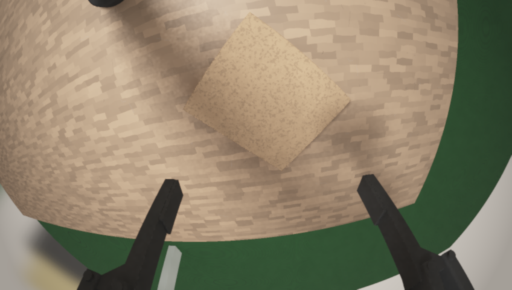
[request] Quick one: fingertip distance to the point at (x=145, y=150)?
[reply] about 0.283 m
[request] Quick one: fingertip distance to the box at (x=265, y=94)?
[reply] about 0.156 m
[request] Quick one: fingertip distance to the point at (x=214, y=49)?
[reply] about 0.200 m
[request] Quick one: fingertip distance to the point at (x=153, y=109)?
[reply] about 0.243 m
